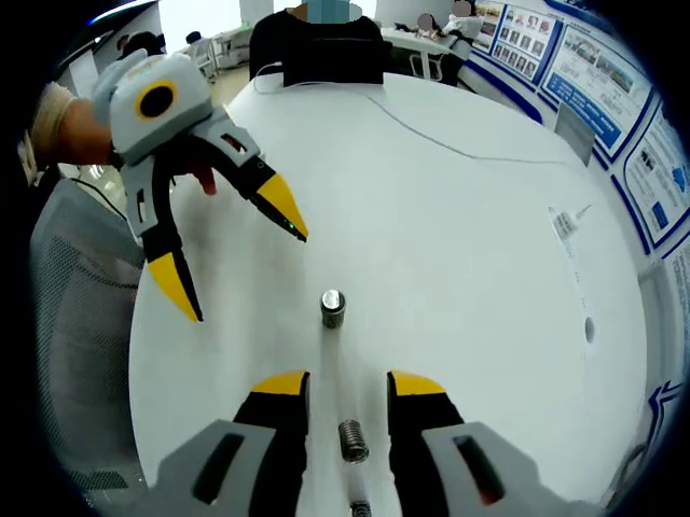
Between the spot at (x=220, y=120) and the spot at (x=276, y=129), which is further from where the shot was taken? the spot at (x=276, y=129)
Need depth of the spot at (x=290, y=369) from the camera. 0.160 metres
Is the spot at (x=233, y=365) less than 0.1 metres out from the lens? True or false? false
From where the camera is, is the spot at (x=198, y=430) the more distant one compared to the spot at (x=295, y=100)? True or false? false
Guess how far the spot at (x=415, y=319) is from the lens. 0.184 metres
